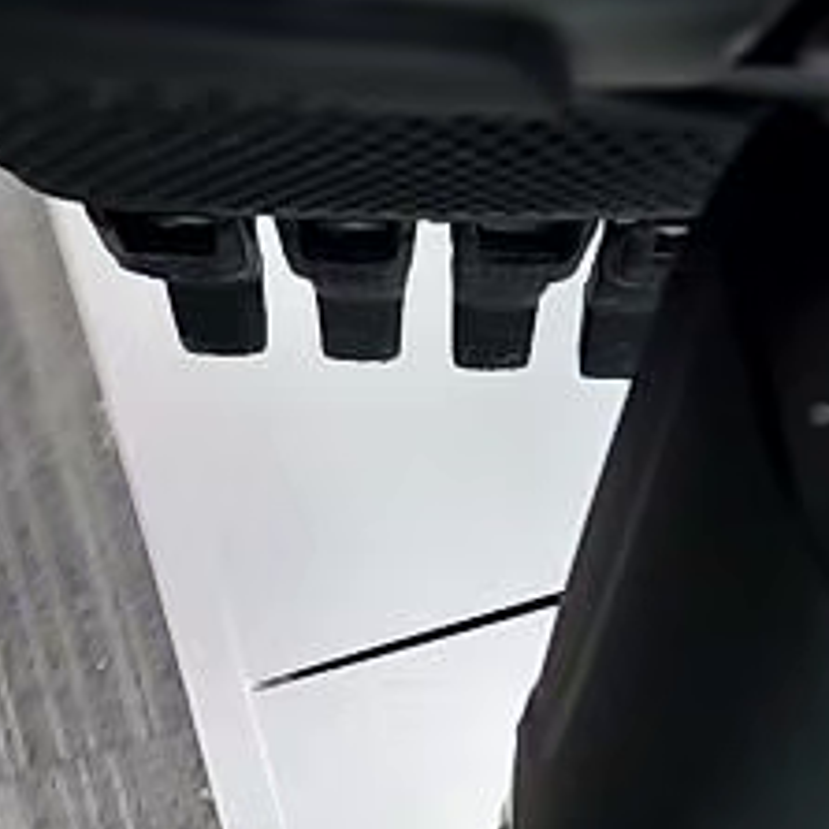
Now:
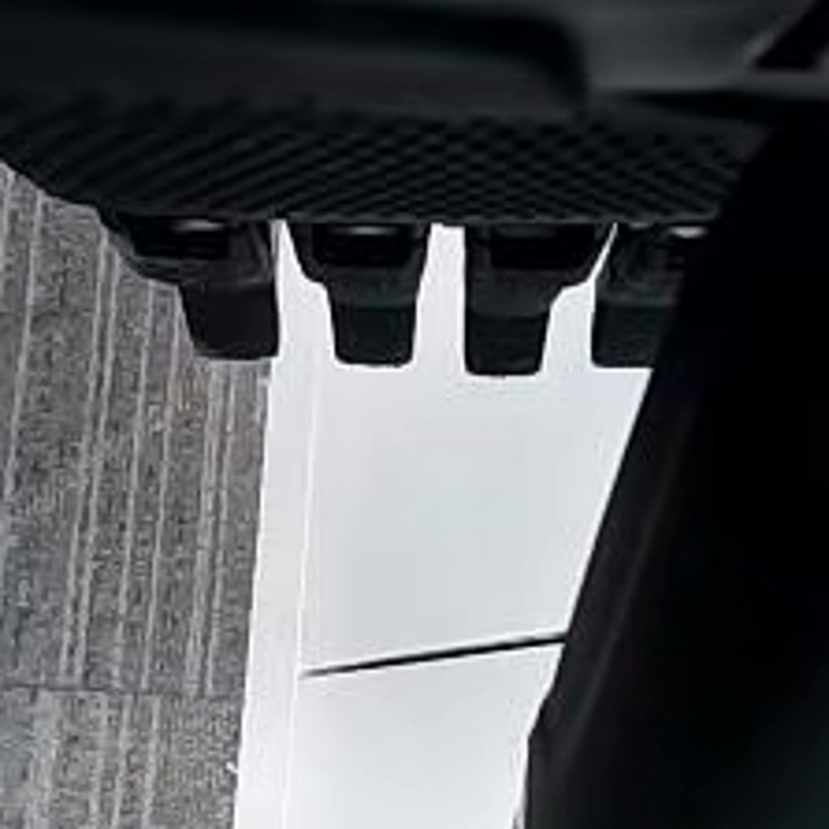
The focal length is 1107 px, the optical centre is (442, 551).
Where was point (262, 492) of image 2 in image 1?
[142, 515]
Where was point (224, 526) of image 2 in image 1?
[117, 560]
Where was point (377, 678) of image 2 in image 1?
[337, 678]
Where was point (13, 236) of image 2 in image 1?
out of view
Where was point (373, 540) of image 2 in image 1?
[286, 546]
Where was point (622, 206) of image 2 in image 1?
on the gripper
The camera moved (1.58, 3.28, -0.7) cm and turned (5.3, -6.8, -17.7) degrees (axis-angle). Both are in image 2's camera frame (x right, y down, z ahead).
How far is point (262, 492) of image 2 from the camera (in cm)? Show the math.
In image 1: (142, 515)
Lens distortion: small
Without the rotation = (142, 515) rotated by (-5.3, 6.8, 17.7) degrees = (287, 548)
Shift in y = 548 - 492 = 56 px
Pixels from centre = 548 - 551 = -3 px
Depth = (focal length × move down - pixels from centre × move ahead) / shift = (1107 × 3.28 - (-3) × (-0.7)) / 56 = (3630.96 - 2.1) / 56 = 3628.86 / 56 = 64.8 cm
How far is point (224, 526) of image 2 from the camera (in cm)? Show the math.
In image 1: (117, 560)
Lens distortion: small
Without the rotation = (117, 560) rotated by (-5.3, 6.8, 17.7) degrees = (250, 583)
Shift in y = 583 - 526 = 57 px
Pixels from centre = 583 - 551 = 32 px
Depth = (focal length × move down - pixels from centre × move ahead) / shift = (1107 × 3.28 - 32 × (-0.7)) / 57 = (3630.96 - (-22.4)) / 57 = 3653.36 / 57 = 64.1 cm
